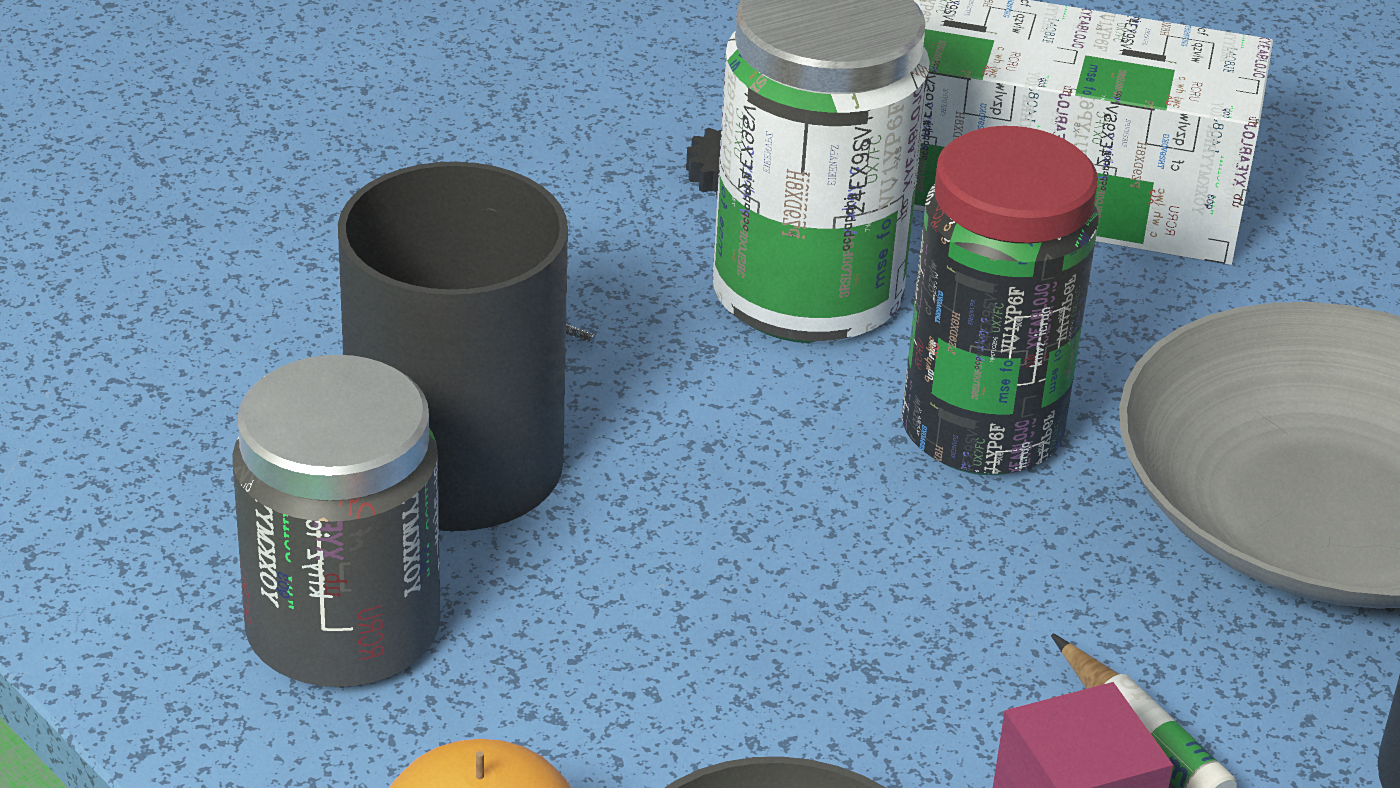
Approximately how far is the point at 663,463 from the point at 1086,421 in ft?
0.574

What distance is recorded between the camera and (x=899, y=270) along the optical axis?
1.188m

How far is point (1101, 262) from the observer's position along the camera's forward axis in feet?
4.093

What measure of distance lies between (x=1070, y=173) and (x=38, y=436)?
0.414 m

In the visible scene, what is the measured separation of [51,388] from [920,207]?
38.7 centimetres

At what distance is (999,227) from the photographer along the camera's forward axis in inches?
41.49

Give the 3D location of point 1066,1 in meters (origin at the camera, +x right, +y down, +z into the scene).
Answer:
(0.182, -0.195, 1.420)

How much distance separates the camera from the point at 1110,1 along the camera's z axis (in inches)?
55.99

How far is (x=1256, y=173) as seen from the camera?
1.308 meters

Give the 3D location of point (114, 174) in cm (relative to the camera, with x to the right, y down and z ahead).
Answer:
(-25.9, -9.7, 126.6)

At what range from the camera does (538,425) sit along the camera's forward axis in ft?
3.540

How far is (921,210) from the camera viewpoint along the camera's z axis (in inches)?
50.03

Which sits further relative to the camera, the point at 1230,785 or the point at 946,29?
the point at 946,29

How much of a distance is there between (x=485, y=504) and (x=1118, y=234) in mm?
333

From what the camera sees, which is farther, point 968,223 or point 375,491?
point 968,223

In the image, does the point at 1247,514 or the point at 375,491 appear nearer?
the point at 375,491

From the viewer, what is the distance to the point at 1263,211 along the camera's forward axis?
1284mm

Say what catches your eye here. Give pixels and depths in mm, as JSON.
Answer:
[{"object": "jar", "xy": [819, 164], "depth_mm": 1130}]
